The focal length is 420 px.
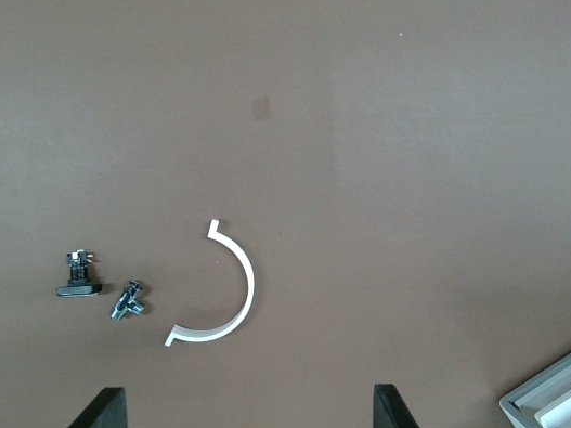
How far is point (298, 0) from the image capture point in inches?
22.85

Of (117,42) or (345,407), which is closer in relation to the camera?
(117,42)

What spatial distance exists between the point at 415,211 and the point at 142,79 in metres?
0.424

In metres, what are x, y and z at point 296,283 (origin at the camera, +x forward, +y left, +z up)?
(0.609, -0.015, -0.101)

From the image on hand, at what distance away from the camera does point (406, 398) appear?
2.053 feet

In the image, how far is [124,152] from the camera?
588mm

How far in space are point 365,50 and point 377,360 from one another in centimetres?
44.5

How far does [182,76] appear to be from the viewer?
1.913 ft

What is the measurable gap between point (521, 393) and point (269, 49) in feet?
2.022

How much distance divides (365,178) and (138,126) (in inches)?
12.86

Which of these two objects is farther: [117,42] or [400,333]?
[400,333]

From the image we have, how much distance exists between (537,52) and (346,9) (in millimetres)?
272

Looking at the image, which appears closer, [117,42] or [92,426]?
[92,426]

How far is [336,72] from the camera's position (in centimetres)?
58.9

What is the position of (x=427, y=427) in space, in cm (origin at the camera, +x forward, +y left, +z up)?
(63.0, -21.9, -32.9)

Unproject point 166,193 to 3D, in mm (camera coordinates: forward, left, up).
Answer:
(594, 169, 29)

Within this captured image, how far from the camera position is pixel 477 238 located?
2.005 feet

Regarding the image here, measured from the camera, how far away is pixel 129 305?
0.594 m

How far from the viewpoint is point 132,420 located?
61.7 centimetres

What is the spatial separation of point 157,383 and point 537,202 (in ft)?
2.032

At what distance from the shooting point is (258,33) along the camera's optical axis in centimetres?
58.2
